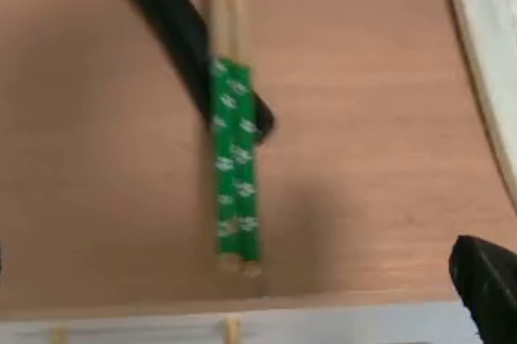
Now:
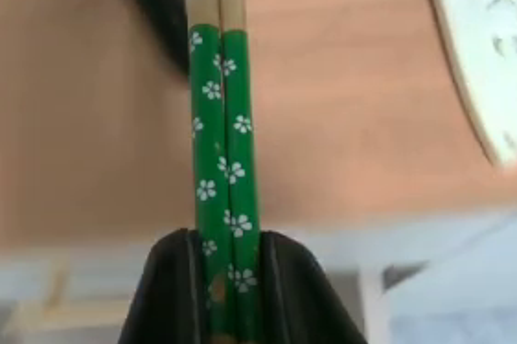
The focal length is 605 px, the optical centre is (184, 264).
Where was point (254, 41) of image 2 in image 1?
[296, 112]
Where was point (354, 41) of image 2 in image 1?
[396, 119]
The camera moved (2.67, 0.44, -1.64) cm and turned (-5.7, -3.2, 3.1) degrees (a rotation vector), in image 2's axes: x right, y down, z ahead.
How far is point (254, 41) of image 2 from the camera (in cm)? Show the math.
Same point in image 1: (296, 112)
Lens distortion: small
Corrected for the turn = (296, 112) rotated by (5.7, 3.2, -3.1) degrees = (325, 37)
Disparity in x = 325 - 254 = 71 px
Pixels from centre = 325 - 184 = 141 px
Depth = (focal length * move right - pixels from centre * move ahead) / disparity = (605 * 2.67 - 141 * (-1.64)) / 71 = (1615.35 - (-231.24)) / 71 = 1846.59 / 71 = 26.0 cm
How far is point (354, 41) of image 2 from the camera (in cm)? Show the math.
Same point in image 1: (396, 119)
Lens distortion: small
Corrected for the turn = (396, 119) rotated by (5.7, 3.2, -3.1) degrees = (432, 37)
Disparity in x = 432 - 354 = 78 px
Pixels from centre = 432 - 184 = 248 px
Depth = (focal length * move right - pixels from centre * move ahead) / disparity = (605 * 2.67 - 248 * (-1.64)) / 78 = (1615.35 - (-406.72)) / 78 = 2022.07 / 78 = 25.9 cm
